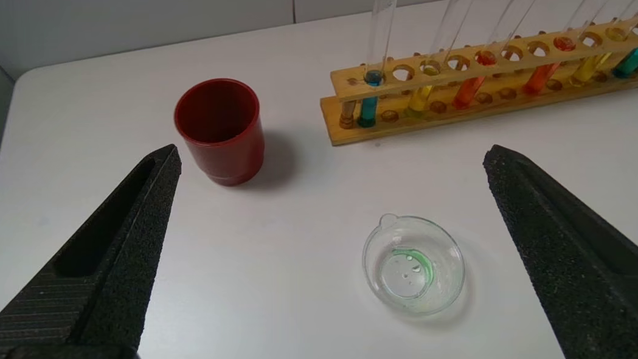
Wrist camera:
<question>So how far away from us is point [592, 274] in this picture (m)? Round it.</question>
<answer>0.08 m</answer>
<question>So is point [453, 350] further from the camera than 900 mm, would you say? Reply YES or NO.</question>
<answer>NO</answer>
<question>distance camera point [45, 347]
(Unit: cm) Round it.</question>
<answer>6 cm</answer>
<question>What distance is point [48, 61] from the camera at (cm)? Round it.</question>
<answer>52 cm</answer>
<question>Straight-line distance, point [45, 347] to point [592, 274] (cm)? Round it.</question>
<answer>10 cm</answer>
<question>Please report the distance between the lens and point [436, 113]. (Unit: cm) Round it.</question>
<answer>47 cm</answer>
